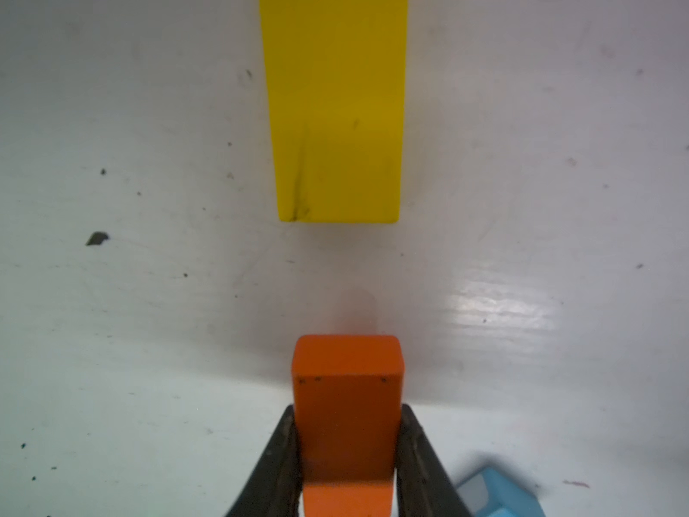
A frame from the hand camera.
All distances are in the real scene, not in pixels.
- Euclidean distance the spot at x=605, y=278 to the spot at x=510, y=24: 6.8 cm
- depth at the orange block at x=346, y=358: 7.9 cm
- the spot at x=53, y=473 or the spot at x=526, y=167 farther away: the spot at x=53, y=473
